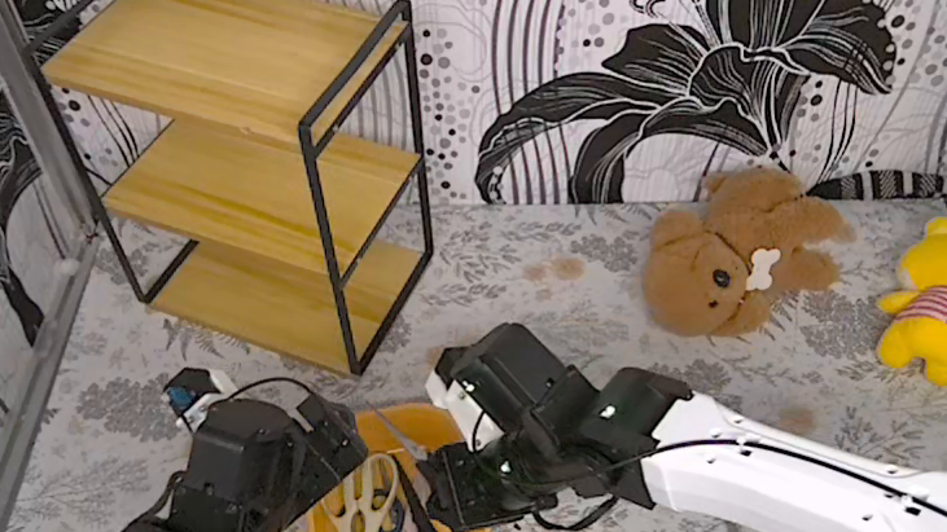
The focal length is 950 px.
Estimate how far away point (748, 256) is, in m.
1.061
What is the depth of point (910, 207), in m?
1.242
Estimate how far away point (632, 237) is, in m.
1.211
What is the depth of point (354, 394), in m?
1.065
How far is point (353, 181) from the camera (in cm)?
102.4
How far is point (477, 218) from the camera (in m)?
1.234
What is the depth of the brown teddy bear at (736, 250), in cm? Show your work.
Edge pixels: (646, 301), (826, 200)
Actual span ≈ 23.1 cm
Apparent span = sqrt((826 - 646)^2 + (301 - 200)^2) = 206 px
Depth = focal length * actual span / apparent span = 950 * 23.1 / 206 = 106.5 cm
